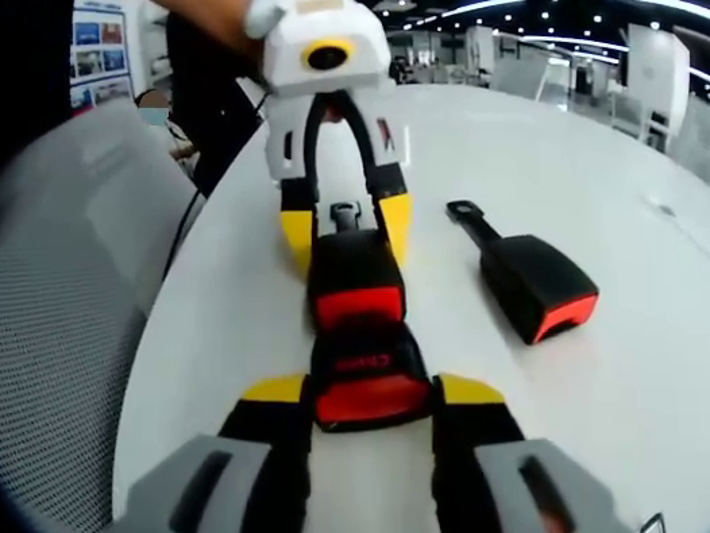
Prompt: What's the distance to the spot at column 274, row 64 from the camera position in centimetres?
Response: Approximately 12.0 cm.

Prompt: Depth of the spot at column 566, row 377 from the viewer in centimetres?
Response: Approximately 11.1 cm.

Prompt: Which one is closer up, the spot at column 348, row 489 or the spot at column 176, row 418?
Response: The spot at column 348, row 489.

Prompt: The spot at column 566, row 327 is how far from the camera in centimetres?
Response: Approximately 12.4 cm.

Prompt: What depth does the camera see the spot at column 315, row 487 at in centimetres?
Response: Approximately 9.2 cm.

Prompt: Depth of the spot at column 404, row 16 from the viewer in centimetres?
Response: Approximately 445.6 cm.

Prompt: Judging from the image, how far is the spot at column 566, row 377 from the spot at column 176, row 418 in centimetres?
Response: Approximately 20.9 cm.

